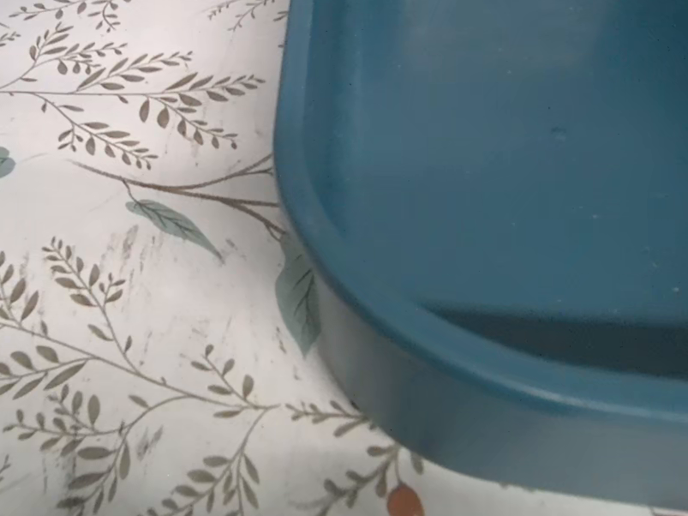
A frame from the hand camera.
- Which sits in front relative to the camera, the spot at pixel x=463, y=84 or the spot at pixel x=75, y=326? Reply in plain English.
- Between the spot at pixel x=463, y=84 and the spot at pixel x=75, y=326, the one closer to the camera is the spot at pixel x=75, y=326.
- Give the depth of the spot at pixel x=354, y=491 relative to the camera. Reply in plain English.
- The spot at pixel x=354, y=491 is at a depth of 13.9 centimetres.
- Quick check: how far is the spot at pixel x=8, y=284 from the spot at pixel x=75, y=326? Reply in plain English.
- Measured in 3D, the distance from the spot at pixel x=8, y=284 to the spot at pixel x=75, y=326 is 2.9 centimetres.
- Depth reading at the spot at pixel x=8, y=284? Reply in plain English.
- The spot at pixel x=8, y=284 is at a depth of 16.3 centimetres.
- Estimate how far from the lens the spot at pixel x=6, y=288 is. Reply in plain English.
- The estimated depth of the spot at pixel x=6, y=288 from the camera is 16.2 centimetres.
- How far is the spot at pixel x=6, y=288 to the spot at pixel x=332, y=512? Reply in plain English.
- Measured point to point, the spot at pixel x=6, y=288 and the spot at pixel x=332, y=512 are 11.5 centimetres apart.
